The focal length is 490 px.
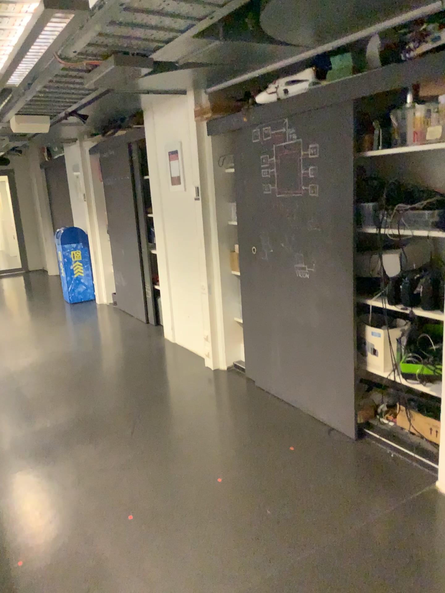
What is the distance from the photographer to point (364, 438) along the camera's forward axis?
9.50 ft

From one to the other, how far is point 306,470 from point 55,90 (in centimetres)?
256

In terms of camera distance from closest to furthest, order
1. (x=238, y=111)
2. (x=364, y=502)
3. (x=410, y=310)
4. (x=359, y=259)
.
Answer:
1. (x=364, y=502)
2. (x=410, y=310)
3. (x=359, y=259)
4. (x=238, y=111)

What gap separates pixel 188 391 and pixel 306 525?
5.60 feet

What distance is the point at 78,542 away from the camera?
86.1 inches

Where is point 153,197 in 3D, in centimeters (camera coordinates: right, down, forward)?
(-68, -92, 487)

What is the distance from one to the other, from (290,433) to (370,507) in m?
0.80

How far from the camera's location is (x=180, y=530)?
2.21m

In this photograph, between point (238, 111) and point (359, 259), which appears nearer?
point (359, 259)

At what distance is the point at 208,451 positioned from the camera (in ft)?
9.39

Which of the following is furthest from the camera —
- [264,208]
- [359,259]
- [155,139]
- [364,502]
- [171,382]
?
[155,139]

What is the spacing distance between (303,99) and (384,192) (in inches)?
28.0

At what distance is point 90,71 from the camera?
92.9 inches

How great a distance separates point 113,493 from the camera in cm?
252

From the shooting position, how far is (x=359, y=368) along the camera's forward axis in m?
3.06

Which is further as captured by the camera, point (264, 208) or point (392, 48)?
point (264, 208)

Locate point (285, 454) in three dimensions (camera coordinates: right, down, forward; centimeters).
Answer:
(36, 93, 278)

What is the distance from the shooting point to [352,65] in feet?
8.24

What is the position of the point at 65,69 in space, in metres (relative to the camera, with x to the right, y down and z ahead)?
(-0.74, -1.04, 2.31)

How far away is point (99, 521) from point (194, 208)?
2.43 m

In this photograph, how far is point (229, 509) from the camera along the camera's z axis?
233cm

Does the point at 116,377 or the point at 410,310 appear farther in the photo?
the point at 116,377

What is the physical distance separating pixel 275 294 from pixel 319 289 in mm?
462
